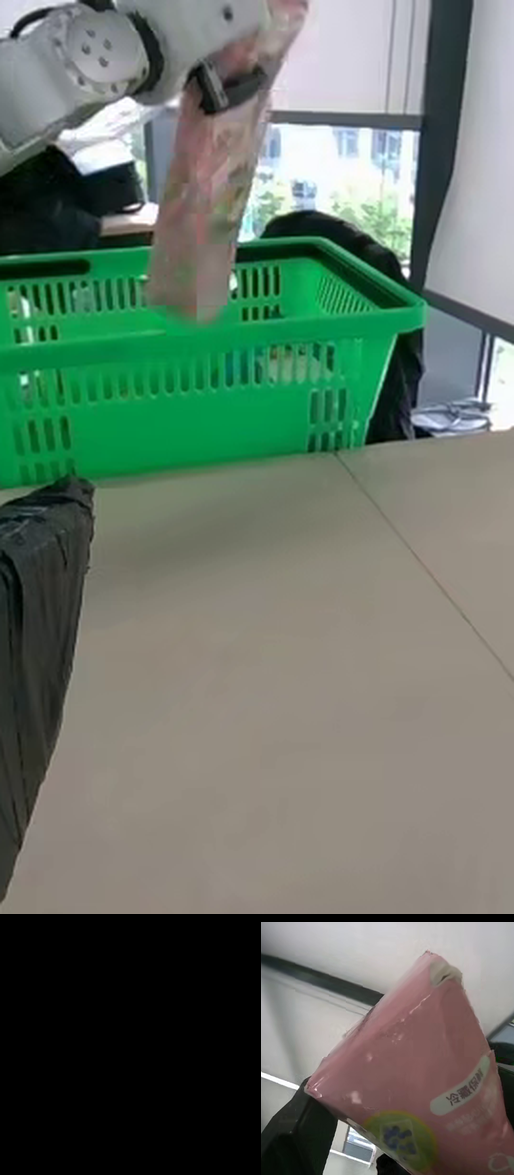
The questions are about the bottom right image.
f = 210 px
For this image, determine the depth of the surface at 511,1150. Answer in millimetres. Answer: About 61 millimetres
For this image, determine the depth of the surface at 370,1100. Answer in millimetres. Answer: About 60 millimetres
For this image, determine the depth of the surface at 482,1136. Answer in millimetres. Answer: About 59 millimetres
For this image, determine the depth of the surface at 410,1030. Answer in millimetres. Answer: About 56 millimetres
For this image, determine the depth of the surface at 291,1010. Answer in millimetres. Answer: About 829 millimetres
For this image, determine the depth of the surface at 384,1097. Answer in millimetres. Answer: About 59 millimetres
